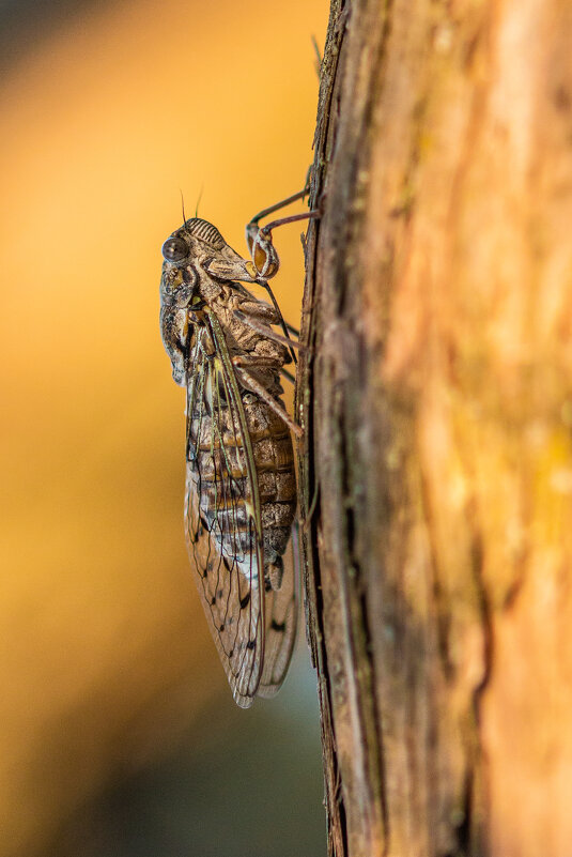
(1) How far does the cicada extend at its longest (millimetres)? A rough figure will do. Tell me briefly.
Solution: It's 36 millimeters long.
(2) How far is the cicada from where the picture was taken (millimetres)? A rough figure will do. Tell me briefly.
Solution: Roughly 69 millimeters from the viewpoint.
